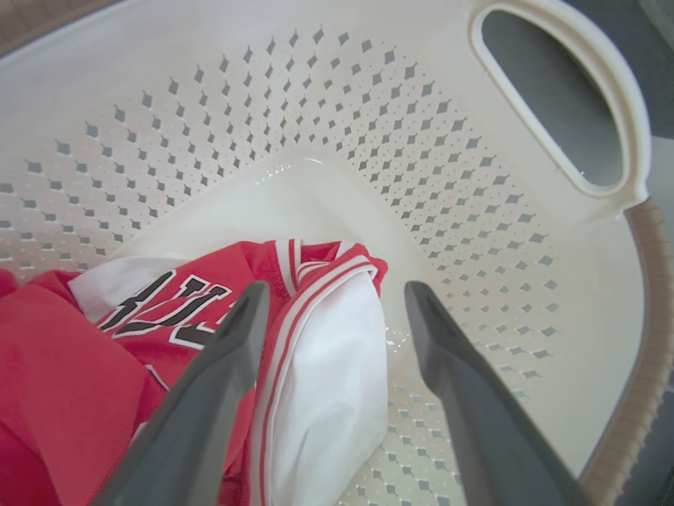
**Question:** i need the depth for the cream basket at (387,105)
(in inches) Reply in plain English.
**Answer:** Maybe 7.1 in.

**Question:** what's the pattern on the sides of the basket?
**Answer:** rows of small diamond-shaped holes

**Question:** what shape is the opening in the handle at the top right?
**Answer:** elongated oval

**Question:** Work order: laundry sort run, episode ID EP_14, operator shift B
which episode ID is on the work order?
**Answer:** The episode ID is EP_14.

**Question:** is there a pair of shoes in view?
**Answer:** no

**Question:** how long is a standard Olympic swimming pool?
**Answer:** An Olympic swimming pool is 50 metres long.

